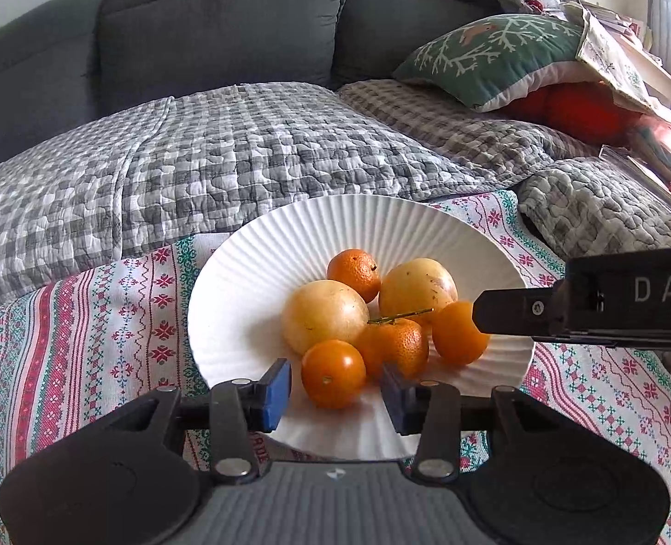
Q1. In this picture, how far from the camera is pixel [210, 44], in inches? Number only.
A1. 22.7

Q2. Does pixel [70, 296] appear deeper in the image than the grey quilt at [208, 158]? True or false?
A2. false

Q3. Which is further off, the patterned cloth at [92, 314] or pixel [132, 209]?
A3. pixel [132, 209]

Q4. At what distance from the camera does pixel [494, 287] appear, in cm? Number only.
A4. 21.0

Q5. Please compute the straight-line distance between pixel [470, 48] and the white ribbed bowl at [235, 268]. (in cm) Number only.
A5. 47.9

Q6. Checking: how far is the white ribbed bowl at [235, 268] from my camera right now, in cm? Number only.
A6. 22.5

